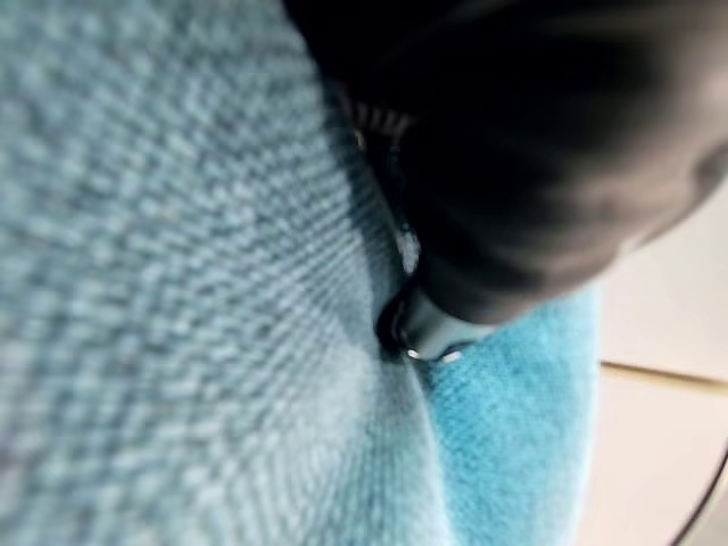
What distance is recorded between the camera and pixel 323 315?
7.0 cm

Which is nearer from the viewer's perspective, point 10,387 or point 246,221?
point 10,387

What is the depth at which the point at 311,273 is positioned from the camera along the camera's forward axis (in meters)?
0.067

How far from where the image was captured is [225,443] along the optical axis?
49 millimetres

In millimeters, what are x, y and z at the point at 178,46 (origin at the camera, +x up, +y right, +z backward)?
(32, -25, -47)

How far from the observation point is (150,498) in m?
0.041

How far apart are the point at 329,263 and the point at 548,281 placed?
1.68 inches

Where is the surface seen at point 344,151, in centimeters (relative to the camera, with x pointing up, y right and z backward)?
(2.9, -0.6, -7.2)

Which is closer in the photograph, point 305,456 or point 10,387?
point 10,387

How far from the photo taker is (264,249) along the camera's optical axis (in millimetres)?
59

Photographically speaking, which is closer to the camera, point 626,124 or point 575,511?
point 626,124

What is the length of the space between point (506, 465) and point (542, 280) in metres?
0.064

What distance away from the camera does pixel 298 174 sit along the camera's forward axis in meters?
0.064

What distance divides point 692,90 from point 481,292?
43mm

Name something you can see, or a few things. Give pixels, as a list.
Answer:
- teal weave [172, 286]

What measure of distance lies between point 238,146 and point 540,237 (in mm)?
51

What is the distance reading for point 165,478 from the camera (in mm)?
42

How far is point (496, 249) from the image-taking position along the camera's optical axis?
65 mm
